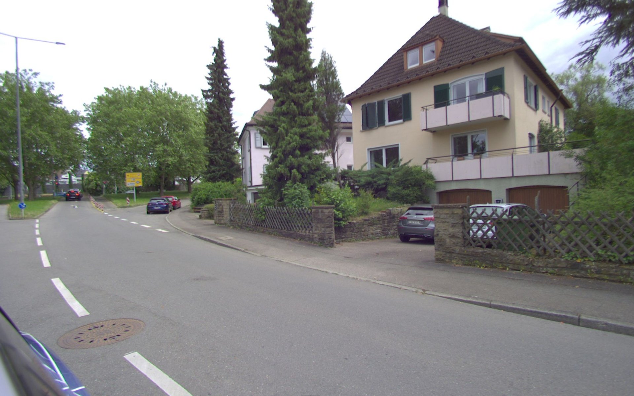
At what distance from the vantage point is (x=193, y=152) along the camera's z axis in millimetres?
54977

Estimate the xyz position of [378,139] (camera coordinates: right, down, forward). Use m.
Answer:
(4.14, -3.52, 20.63)

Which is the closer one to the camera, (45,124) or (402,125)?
(402,125)

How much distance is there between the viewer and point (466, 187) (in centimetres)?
1558

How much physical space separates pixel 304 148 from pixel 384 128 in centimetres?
820

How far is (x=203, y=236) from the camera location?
41.8 feet

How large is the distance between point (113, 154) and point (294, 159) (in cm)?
4805

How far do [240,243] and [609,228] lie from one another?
29.9 ft

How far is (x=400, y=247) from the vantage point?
10515 millimetres

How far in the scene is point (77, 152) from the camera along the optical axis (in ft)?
168

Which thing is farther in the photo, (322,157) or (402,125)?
(402,125)

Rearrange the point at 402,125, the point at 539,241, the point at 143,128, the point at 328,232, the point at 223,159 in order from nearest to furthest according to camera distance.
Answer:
the point at 539,241 → the point at 328,232 → the point at 402,125 → the point at 223,159 → the point at 143,128

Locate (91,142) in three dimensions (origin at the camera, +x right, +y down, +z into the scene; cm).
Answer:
(-3477, -835, 5201)

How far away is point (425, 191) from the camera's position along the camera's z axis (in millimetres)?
16988

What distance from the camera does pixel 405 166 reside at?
16.0 meters

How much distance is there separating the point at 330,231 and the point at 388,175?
28.5ft

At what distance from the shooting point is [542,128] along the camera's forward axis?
18.7 meters

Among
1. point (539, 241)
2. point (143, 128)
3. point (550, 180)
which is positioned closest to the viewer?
point (539, 241)

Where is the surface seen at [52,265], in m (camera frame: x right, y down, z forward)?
(-5.94, 1.52, 7.55)

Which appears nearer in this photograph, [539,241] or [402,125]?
[539,241]

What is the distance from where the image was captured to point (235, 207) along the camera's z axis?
605 inches

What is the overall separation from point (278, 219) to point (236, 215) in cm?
380

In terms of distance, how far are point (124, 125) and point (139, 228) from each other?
142 ft
